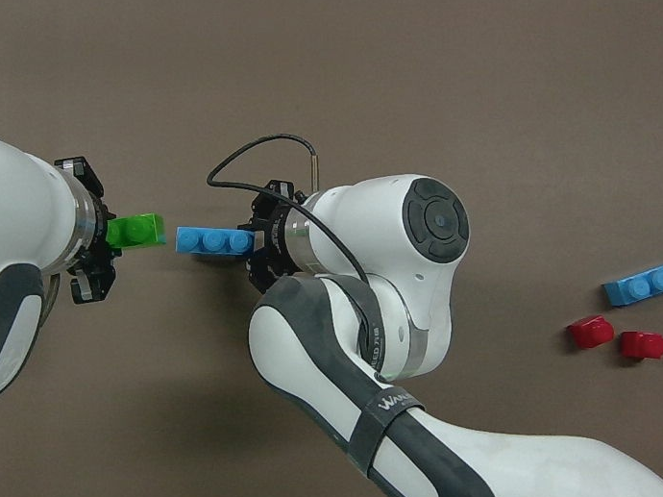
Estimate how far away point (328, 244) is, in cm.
59.4
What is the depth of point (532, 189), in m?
0.871
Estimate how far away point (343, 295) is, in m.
0.518
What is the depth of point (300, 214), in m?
0.630
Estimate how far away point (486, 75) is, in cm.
88.5
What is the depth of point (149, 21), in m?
0.892
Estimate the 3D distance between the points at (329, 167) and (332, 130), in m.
0.051
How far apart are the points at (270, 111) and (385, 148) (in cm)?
16.2
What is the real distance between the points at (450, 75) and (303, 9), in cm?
21.8
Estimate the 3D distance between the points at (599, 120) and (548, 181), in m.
0.108
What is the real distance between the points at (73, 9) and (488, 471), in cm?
79.4
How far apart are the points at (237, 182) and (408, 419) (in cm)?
50.3
